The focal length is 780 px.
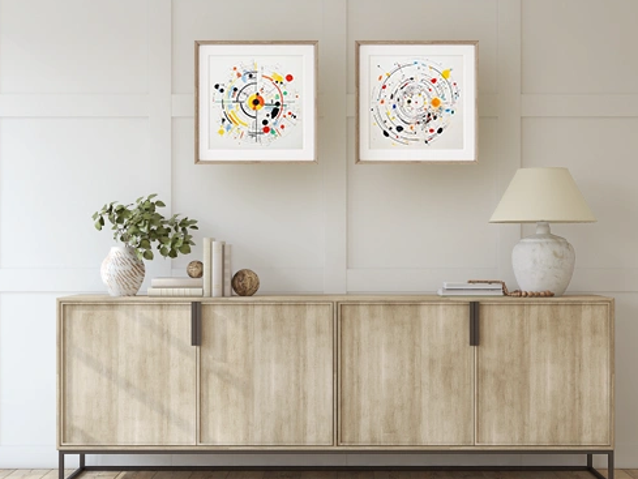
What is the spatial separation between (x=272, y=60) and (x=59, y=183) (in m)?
1.12

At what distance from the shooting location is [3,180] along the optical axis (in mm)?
3596

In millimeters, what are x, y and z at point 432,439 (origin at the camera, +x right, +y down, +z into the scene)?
(454, 797, 3139)

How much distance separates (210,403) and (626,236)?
6.53ft

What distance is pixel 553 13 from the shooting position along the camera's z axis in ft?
11.6

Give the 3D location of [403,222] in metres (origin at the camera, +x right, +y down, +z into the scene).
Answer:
(0.39, -0.08, 3.56)

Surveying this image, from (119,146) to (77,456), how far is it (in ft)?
4.62

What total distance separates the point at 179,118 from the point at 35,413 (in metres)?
1.49

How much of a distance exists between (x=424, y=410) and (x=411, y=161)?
1060 millimetres

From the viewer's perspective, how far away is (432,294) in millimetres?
3500

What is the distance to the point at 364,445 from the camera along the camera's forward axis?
124 inches

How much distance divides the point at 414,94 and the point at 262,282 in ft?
3.53

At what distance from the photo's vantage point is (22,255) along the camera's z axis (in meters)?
3.60

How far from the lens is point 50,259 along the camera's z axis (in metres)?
3.59

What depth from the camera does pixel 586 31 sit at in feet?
11.6

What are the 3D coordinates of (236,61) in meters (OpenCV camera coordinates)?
(-0.36, -0.78, 3.42)

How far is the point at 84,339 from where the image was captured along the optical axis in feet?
10.4

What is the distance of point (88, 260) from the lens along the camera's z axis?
141 inches
